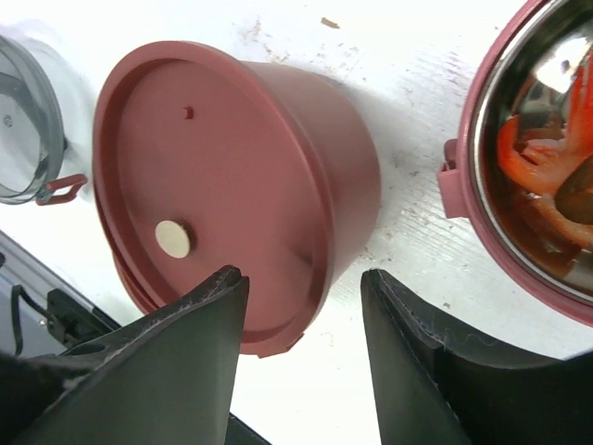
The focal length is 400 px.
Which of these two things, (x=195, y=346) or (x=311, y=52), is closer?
(x=195, y=346)

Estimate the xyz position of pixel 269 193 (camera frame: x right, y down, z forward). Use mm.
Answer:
(-11, -12, 167)

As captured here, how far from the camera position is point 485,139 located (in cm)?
16.1

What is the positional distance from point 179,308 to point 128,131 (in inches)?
5.37

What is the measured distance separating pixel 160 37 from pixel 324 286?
0.775 ft

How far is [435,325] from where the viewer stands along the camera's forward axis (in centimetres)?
8.6

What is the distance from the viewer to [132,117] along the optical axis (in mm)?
198

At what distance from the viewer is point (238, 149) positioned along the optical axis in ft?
0.55

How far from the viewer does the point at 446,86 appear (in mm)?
214

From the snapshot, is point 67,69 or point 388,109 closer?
point 388,109

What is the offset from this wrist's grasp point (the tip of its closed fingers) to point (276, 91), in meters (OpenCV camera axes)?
(-0.010, -0.069, 0.007)

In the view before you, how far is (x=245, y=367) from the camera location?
1.182 feet

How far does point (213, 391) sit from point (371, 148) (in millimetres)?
168

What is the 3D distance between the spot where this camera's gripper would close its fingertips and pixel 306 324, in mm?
34

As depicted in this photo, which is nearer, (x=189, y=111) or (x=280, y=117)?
(x=280, y=117)

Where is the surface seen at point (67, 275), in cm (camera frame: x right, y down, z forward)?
(-25.5, 5.9, 45.4)

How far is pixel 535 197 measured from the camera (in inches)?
7.48

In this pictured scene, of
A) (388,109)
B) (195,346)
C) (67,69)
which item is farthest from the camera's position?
(67,69)

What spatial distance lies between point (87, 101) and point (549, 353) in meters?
0.40

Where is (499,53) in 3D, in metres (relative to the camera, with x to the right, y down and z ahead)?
(0.075, -0.062, 0.144)

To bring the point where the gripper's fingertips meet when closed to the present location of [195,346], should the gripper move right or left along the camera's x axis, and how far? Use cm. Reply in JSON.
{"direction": "left", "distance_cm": 2.3}

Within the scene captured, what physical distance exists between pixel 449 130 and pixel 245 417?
0.32 metres

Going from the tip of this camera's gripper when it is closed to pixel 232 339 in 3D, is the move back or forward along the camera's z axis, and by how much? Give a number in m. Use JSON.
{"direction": "back", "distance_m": 0.028}

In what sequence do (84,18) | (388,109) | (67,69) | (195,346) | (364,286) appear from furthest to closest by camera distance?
(67,69), (84,18), (388,109), (364,286), (195,346)

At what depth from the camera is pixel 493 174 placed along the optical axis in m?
0.19

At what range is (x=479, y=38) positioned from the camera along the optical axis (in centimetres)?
19.9

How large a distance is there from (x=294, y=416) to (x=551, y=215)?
267 millimetres
